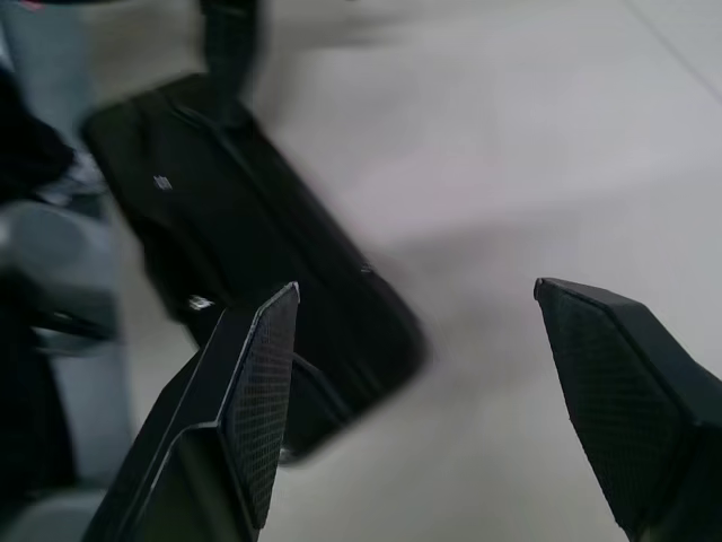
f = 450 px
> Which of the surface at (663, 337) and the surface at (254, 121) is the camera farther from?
the surface at (254, 121)
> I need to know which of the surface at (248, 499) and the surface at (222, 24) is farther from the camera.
the surface at (222, 24)
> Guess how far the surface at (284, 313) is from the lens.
about 92 millimeters
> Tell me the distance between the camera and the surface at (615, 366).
about 71 millimeters
